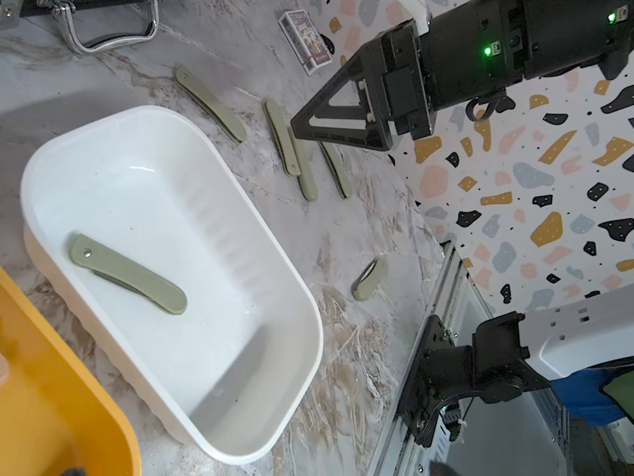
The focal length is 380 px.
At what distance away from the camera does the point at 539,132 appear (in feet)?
2.248

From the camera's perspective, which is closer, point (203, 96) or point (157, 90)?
point (157, 90)

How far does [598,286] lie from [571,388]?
33.2 centimetres

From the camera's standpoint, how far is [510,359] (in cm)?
48.2

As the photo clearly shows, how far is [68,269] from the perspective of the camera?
0.641 ft

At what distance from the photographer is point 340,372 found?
0.441m

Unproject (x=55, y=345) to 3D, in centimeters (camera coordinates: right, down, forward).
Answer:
(-13.9, 5.3, 17.8)

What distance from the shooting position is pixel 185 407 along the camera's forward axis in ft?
0.916

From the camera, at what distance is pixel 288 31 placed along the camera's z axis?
0.599 meters

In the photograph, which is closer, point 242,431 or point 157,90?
point 242,431

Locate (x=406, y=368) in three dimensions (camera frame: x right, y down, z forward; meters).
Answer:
(0.121, 0.174, 0.548)

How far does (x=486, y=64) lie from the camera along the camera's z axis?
0.269m

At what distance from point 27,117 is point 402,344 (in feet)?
1.656

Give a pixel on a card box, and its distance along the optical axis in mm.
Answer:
(304, 41), 602 mm

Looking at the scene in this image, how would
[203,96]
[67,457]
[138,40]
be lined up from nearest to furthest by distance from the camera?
1. [67,457]
2. [138,40]
3. [203,96]

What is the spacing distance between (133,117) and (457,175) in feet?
2.049

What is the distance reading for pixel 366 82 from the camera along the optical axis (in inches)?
10.59

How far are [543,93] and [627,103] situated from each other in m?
0.102
